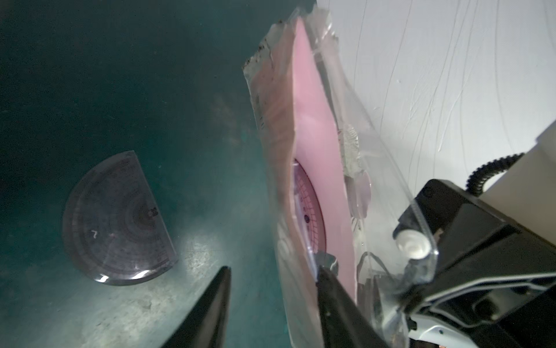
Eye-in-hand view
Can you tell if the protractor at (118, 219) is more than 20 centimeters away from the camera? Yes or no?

No.

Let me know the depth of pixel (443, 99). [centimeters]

Around 46.3 centimeters.

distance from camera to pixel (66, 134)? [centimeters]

Around 12.4 centimeters.

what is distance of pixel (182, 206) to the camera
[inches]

Around 7.1 inches.

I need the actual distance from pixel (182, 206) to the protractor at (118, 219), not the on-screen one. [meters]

Around 0.048 meters.

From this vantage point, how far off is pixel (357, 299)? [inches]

Around 4.6 inches.

